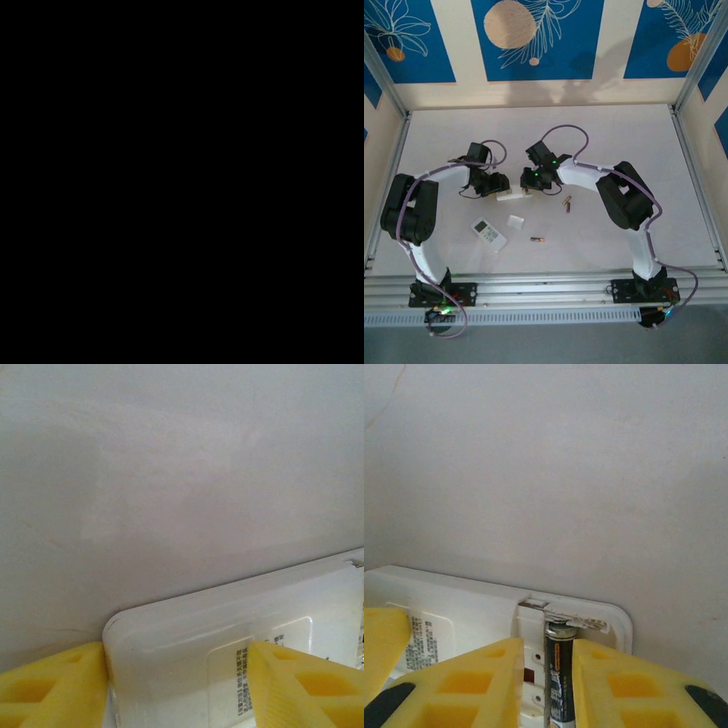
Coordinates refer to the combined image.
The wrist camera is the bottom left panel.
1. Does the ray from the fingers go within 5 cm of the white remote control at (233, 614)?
yes
